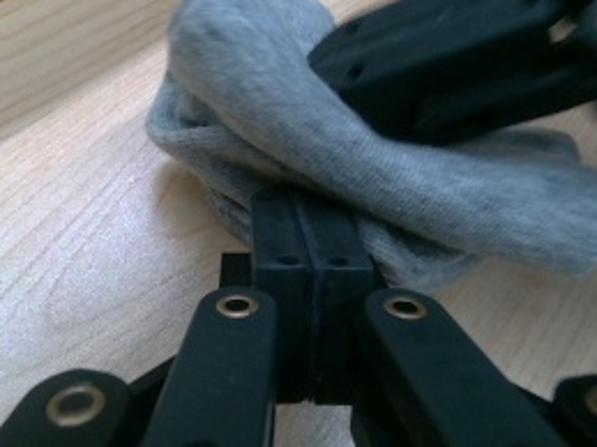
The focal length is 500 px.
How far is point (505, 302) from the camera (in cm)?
11.5
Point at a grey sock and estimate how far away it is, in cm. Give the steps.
Location: (273, 118)
Opposite edges: (169, 48), (534, 263)
Size in pixels = sqrt((534 - 169)^2 + (263 - 48)^2) = 424 px
Physical size ≈ 6.4 cm
Depth = focal length * physical size / size in pixels = 500 * 6.4 / 424 = 7.5 cm
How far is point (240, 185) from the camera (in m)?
0.09
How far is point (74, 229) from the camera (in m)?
0.11
